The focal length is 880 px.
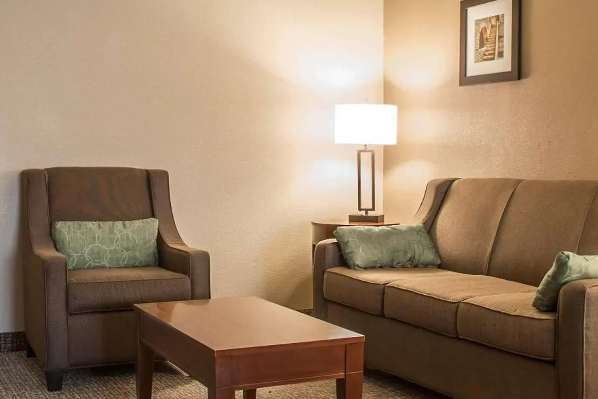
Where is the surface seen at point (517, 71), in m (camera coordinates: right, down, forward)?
(1.15, -0.67, 4.52)

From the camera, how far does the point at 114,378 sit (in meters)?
4.20

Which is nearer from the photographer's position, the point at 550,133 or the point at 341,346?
the point at 341,346

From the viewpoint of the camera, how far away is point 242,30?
17.7 ft

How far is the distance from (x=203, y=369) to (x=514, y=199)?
2041 millimetres

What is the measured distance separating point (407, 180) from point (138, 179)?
170cm

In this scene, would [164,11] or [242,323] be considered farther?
[164,11]

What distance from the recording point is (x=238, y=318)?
10.5 ft

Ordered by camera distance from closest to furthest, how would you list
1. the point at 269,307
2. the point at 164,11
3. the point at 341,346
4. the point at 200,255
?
the point at 341,346 < the point at 269,307 < the point at 200,255 < the point at 164,11

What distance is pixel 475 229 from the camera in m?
4.33

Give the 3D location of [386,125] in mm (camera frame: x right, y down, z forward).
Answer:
(514, -431, 5096)

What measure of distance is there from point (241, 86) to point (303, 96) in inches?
16.7

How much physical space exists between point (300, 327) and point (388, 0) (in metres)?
3.28

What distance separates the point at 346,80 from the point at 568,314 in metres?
3.13

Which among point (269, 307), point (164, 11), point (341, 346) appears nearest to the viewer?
point (341, 346)

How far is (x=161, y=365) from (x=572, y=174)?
221cm

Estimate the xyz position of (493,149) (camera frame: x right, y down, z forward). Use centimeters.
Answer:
(106, -27, 473)

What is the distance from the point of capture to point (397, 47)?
5653 millimetres

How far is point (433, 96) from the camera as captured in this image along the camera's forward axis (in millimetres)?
5280

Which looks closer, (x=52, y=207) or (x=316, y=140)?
(x=52, y=207)

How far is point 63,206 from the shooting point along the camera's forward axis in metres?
4.64

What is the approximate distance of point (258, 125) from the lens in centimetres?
543

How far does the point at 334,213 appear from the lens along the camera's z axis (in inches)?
225
